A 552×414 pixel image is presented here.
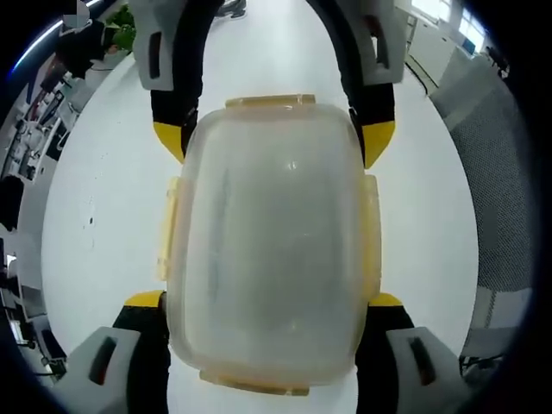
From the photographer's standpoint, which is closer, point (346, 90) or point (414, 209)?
point (346, 90)

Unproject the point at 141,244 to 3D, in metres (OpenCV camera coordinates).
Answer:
(-0.153, 0.043, 0.174)

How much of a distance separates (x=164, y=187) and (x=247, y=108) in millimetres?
143

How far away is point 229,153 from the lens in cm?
10.2

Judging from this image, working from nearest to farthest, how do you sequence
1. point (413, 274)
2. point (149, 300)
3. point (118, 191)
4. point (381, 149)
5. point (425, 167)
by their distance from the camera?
point (149, 300)
point (381, 149)
point (413, 274)
point (425, 167)
point (118, 191)

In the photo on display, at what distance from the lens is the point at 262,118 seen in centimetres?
10.5

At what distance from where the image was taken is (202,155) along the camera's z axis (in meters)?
0.103

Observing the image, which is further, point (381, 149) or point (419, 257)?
point (419, 257)

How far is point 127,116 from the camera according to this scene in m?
0.259

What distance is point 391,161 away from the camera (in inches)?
6.28

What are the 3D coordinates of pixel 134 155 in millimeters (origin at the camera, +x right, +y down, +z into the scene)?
(-212, -81, 216)

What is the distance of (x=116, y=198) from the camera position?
0.658ft

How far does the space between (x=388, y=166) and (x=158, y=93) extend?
0.678ft

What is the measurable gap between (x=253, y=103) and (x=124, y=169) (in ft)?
0.789

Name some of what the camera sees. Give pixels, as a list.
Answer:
- latches [166, 228]
- container [272, 241]

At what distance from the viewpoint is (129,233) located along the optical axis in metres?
0.181

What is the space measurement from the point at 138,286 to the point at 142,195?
0.377ft

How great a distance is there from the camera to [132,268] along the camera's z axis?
168 mm
